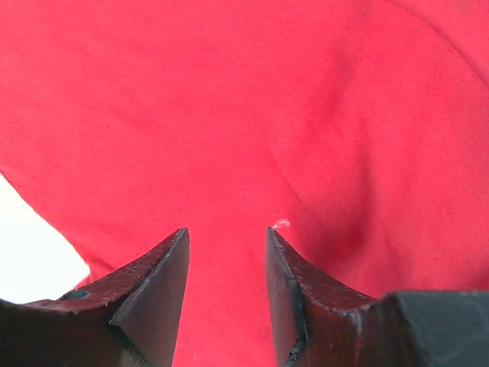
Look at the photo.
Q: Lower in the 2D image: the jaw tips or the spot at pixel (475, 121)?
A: the jaw tips
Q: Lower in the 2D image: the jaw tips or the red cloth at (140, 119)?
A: the jaw tips
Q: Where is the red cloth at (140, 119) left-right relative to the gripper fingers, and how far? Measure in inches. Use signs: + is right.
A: -2.6
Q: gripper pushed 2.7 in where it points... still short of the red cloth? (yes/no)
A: yes
